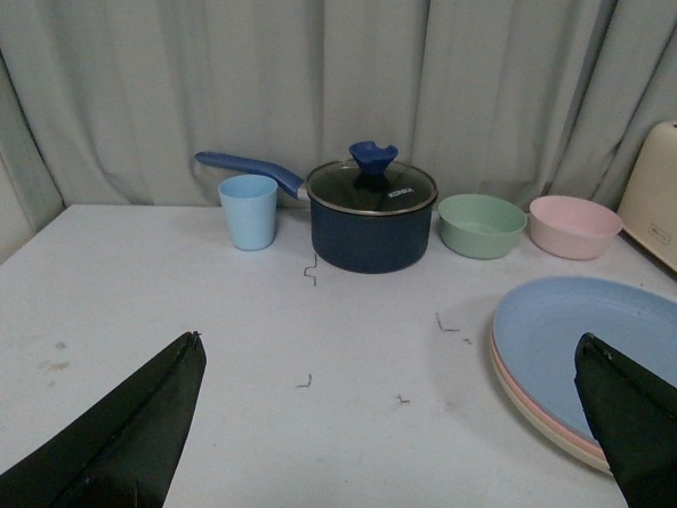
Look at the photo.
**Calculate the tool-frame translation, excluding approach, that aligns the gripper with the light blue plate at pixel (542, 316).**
right 20.8 cm, down 24.0 cm

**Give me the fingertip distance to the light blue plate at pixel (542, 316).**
43.5 cm

